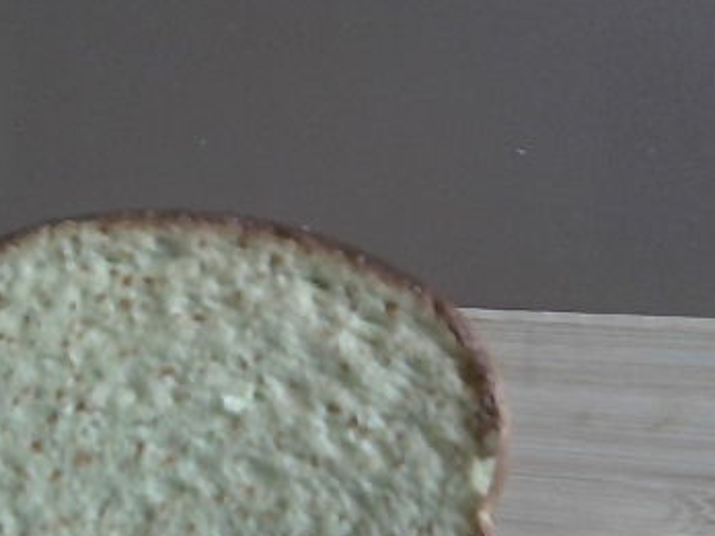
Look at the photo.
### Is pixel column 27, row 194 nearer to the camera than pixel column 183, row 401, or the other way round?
Pixel column 183, row 401.

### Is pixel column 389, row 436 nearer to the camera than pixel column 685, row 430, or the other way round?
Pixel column 389, row 436.

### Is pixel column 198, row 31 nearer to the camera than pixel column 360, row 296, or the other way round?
Pixel column 360, row 296.

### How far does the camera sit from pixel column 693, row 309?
Approx. 0.259 m.

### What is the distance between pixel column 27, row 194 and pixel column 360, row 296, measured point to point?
Approx. 0.172 m.

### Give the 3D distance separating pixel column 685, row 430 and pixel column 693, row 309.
Approx. 0.034 m.

